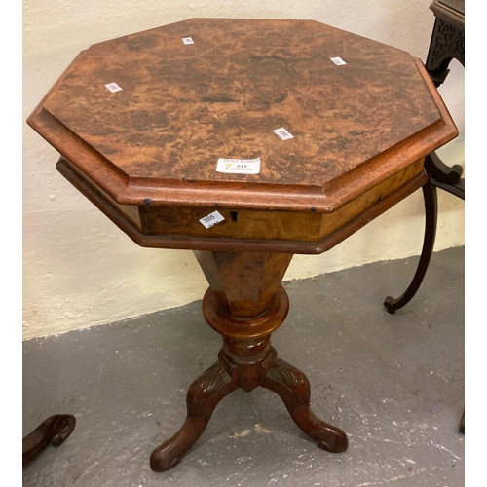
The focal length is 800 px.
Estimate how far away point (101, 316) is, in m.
1.697
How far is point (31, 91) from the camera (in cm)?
138.0
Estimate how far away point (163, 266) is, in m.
1.678
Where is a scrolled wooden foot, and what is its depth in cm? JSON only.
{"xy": [194, 417], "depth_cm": 140.0}
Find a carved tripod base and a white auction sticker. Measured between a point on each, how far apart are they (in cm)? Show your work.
Carved tripod base: pixel (245, 363), depth ≈ 134.4 cm
White auction sticker: pixel (239, 166), depth ≈ 100.2 cm
Offset in the image plane ≈ 29.8 cm
Depth offset = 134.4 − 100.2 = 34.2 cm
Total distance = √(offset in the image plane² + depth offset²) = √(29.8² + 34.2²) = 45.4 cm
